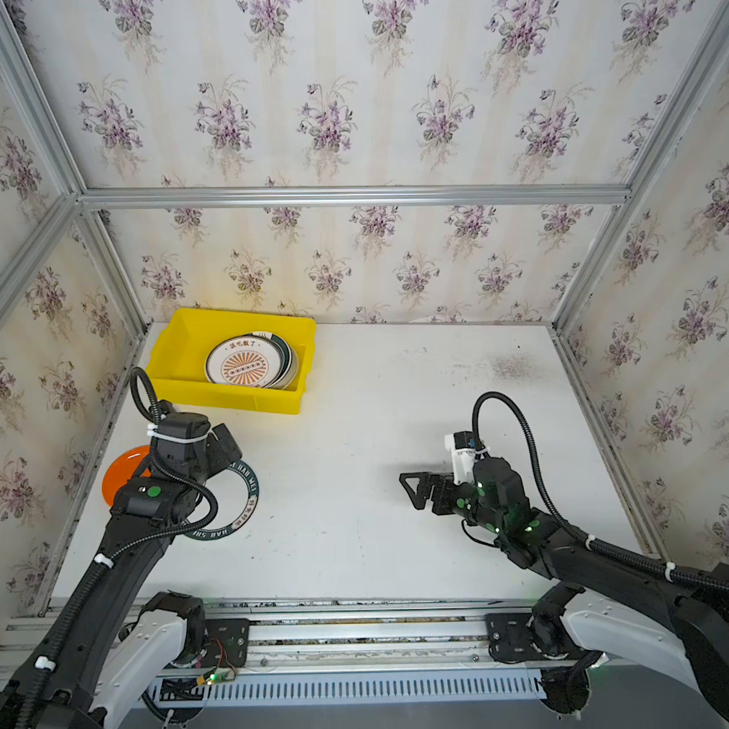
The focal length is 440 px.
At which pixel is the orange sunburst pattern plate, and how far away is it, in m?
(246, 361), 1.080 m
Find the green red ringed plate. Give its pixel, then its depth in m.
(287, 372), 1.067 m
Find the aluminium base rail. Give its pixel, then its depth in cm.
(391, 629), 76.8 cm
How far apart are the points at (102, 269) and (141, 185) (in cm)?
22.2
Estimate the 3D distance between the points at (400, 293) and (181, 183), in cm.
61.3
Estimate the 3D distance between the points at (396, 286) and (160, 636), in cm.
93.7
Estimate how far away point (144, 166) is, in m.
0.99
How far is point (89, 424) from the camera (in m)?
1.02
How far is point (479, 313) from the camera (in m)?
1.28
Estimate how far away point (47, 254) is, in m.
0.83
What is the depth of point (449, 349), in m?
1.19
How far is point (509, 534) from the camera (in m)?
0.67
